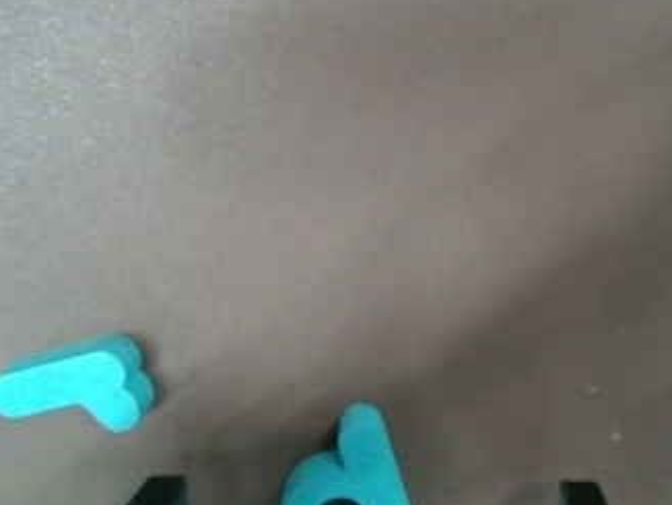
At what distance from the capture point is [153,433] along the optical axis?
0.160m

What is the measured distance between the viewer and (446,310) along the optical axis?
14.9 cm

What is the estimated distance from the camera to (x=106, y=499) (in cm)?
16.5

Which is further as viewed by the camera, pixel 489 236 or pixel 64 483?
pixel 64 483

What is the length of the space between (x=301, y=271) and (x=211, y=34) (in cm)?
4.5

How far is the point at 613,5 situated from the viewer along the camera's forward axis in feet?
0.429

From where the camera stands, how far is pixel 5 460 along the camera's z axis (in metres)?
0.164

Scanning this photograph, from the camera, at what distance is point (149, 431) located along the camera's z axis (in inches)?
6.30

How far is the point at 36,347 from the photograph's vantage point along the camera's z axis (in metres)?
0.156

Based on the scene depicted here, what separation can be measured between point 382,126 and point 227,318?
0.046m

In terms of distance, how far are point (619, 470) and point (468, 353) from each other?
0.040 m

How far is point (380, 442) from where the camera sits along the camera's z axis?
0.489 feet

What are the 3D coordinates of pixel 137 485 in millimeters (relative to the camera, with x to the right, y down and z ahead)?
(-38, 45, 163)

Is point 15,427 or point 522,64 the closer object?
point 522,64

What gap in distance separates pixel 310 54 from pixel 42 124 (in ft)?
0.159

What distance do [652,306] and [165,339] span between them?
9.2 cm

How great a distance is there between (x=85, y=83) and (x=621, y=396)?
114 millimetres

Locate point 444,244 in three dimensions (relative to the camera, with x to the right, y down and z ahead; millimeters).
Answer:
(20, -2, 145)

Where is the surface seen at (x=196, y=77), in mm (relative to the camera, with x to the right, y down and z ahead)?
(-24, -30, 140)

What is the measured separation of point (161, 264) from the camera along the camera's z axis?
0.150m

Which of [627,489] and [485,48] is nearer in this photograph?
[485,48]
